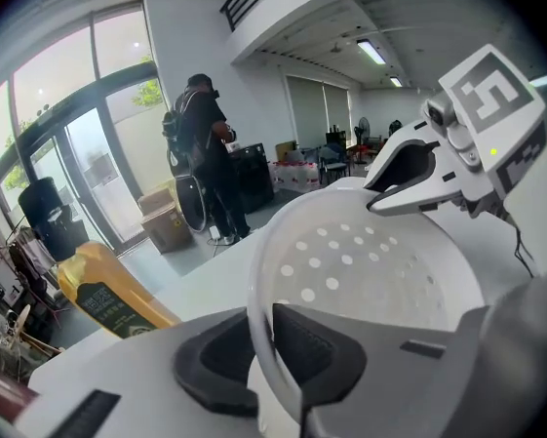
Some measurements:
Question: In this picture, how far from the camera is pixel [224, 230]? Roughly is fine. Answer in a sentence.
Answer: From the viewpoint of this photo, pixel [224, 230] is 141 centimeters away.

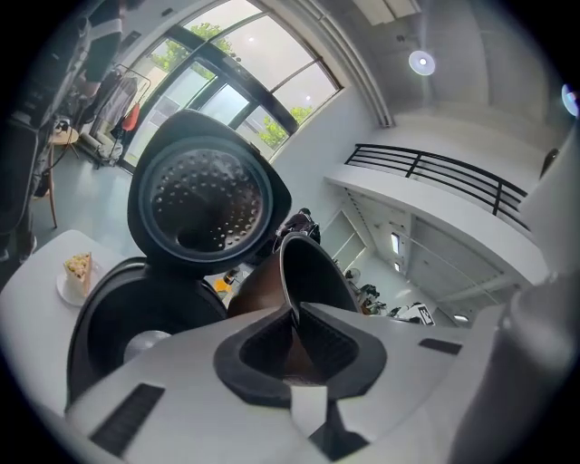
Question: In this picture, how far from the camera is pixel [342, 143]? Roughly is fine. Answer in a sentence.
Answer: From the viewpoint of this photo, pixel [342, 143] is 283 centimeters away.

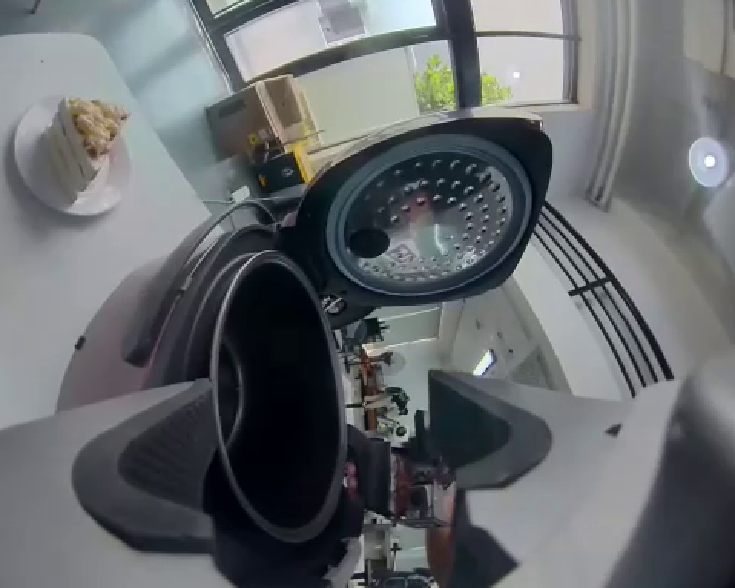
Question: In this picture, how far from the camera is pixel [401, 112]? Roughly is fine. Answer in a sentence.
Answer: From the viewpoint of this photo, pixel [401, 112] is 225 centimeters away.

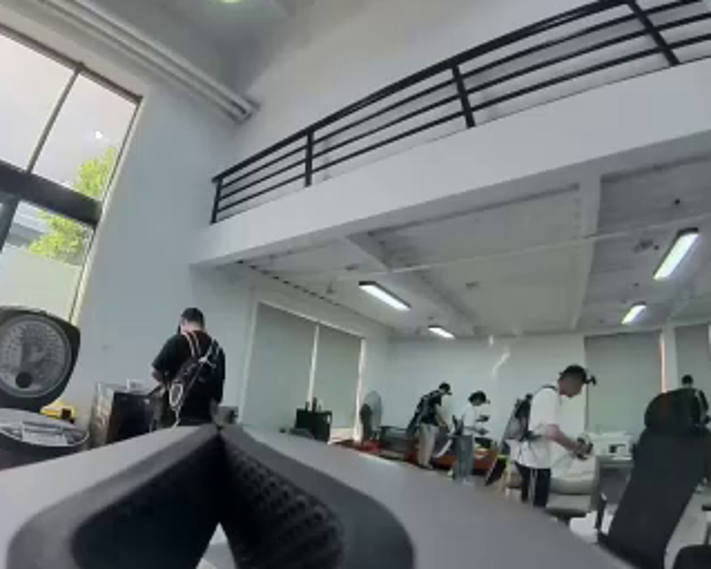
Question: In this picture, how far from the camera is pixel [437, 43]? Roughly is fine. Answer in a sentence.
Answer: From the viewpoint of this photo, pixel [437, 43] is 269 centimeters away.

